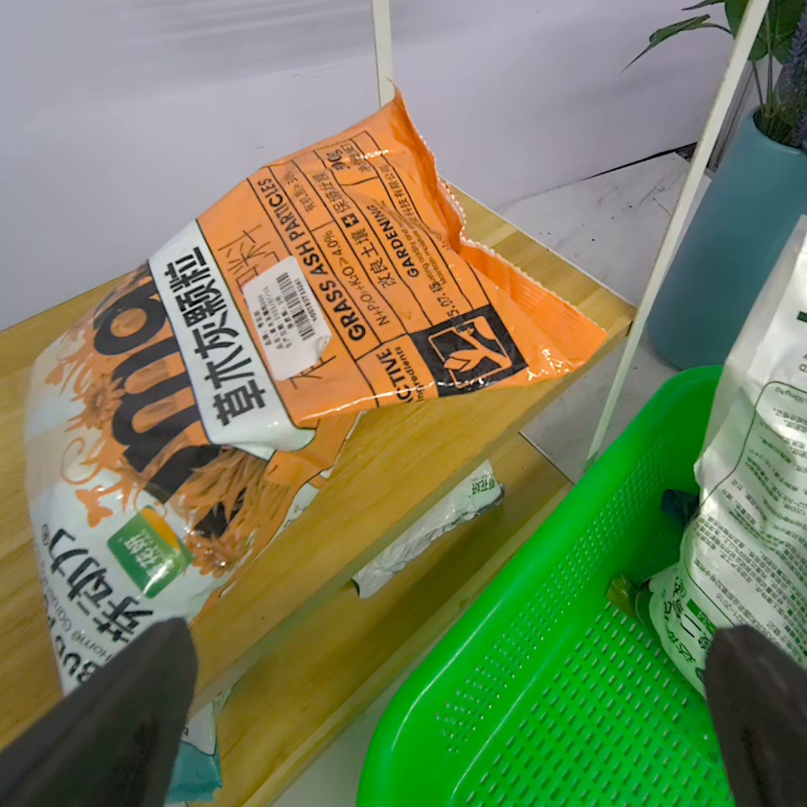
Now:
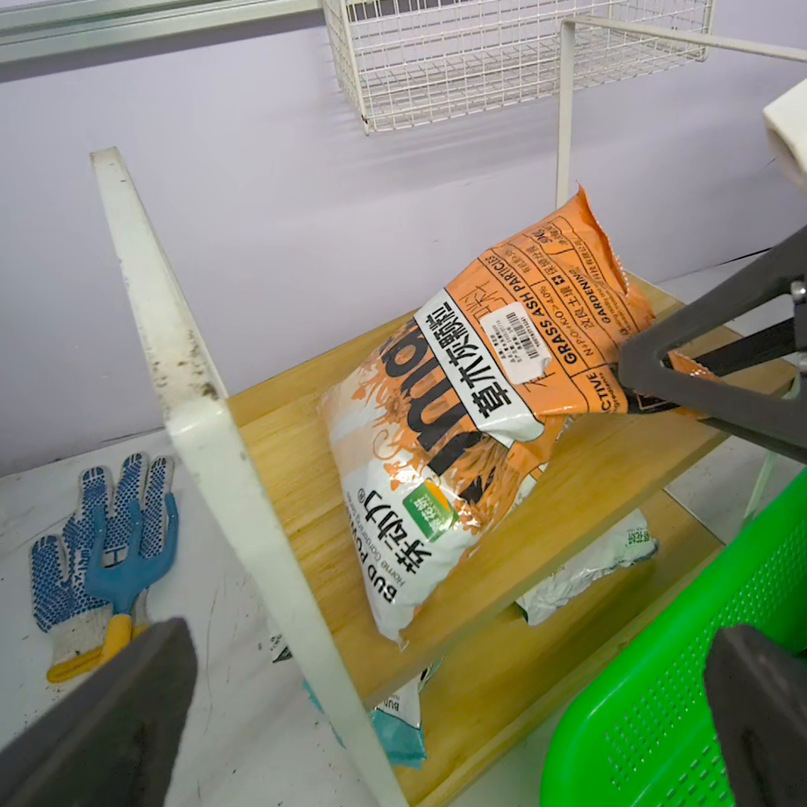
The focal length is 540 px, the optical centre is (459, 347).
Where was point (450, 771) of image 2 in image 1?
[271, 770]
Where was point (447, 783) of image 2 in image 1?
[264, 787]
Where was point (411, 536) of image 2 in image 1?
[119, 592]
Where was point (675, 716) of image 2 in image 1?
[516, 667]
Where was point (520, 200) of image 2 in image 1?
[361, 100]
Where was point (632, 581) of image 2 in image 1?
[477, 530]
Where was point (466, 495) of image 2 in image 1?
[204, 527]
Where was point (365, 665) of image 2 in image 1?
hidden
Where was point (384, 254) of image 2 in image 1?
[192, 163]
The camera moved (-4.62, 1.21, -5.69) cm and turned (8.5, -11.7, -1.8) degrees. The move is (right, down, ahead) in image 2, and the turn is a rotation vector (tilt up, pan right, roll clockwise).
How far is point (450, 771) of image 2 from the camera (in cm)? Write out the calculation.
Match in image 1: (271, 770)
Lens distortion: small, but non-square pixels can throw off triangulation
Depth by eye ~ 33.2 cm
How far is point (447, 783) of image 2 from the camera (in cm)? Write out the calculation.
Match in image 1: (264, 787)
Lens distortion: small, but non-square pixels can throw off triangulation
Depth by eye ~ 32.8 cm
